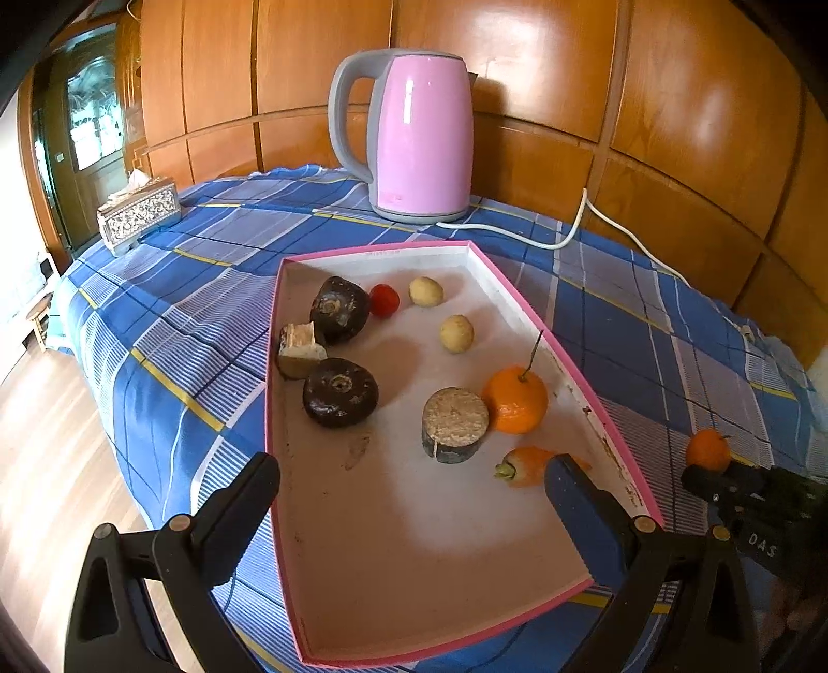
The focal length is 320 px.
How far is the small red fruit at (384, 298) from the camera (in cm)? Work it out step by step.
Actual size ≈ 2.7 cm
Opposite edges: (384, 284), (384, 318)
Size in pixels = 318 - 284 = 34 px
Depth = focal length · actual size / size in pixels = 320 · 2.7 / 34 = 25.4 cm
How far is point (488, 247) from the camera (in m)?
0.36
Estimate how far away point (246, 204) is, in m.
0.47
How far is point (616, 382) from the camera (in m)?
0.23
